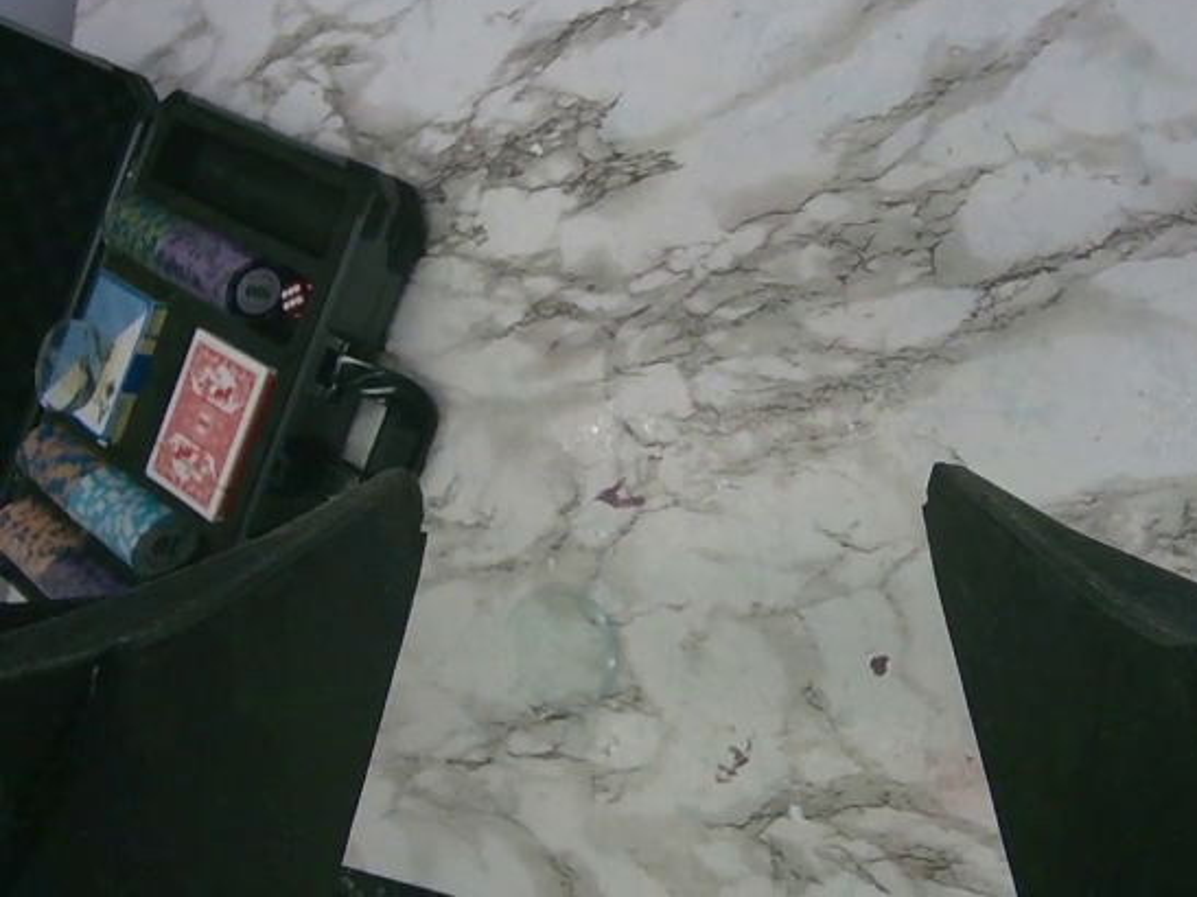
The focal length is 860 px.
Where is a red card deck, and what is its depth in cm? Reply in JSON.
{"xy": [222, 388], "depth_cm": 47.0}
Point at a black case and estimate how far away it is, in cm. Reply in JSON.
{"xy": [90, 136], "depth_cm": 54.6}
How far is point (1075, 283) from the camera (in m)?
0.35
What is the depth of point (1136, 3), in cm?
35.7
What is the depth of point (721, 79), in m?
0.43
